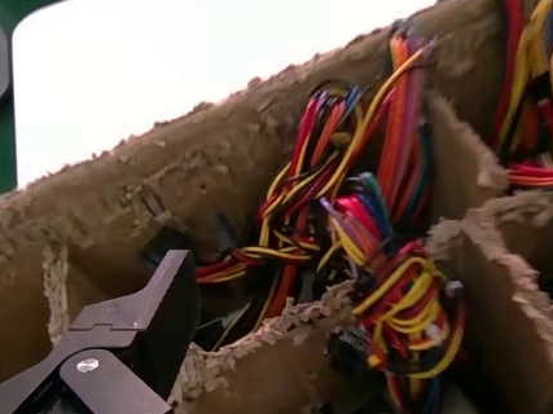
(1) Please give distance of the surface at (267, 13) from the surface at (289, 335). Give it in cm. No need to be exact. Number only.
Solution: 61
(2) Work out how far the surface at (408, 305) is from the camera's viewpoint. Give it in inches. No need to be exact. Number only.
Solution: 9
